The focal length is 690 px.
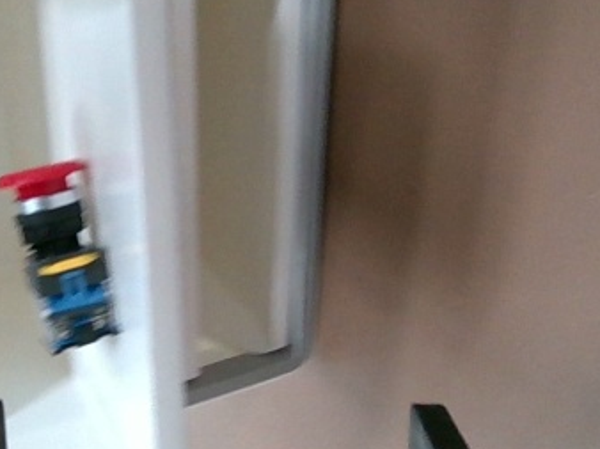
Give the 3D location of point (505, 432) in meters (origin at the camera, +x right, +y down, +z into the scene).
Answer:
(0.092, 0.094, 0.325)

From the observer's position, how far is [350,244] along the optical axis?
405 millimetres

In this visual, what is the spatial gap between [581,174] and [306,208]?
0.593 feet

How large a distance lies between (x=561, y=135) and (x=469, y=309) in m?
0.098

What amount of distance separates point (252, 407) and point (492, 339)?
295 millimetres

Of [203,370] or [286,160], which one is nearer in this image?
[286,160]

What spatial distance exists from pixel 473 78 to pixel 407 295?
0.402ft

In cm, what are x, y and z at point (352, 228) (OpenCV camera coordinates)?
(2.9, 0.2, 40.0)

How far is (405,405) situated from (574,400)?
0.380 ft

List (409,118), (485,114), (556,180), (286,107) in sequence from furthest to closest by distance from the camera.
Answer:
1. (286,107)
2. (409,118)
3. (485,114)
4. (556,180)

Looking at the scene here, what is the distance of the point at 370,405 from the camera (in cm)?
41.7

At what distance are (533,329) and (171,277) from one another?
15.6 centimetres

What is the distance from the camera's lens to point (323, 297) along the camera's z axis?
17.43 inches

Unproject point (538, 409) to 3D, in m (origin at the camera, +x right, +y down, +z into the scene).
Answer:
(0.101, 0.078, 0.304)

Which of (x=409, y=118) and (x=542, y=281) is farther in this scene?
(x=409, y=118)

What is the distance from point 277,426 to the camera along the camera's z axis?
53.5cm

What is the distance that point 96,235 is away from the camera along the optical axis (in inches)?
12.15

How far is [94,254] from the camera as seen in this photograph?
30.4 centimetres

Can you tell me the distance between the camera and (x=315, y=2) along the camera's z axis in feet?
1.191

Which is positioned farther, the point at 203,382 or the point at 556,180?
the point at 203,382

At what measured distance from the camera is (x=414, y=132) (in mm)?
340

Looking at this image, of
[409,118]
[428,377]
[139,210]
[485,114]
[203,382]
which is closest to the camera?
[139,210]

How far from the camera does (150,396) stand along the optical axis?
26.8cm
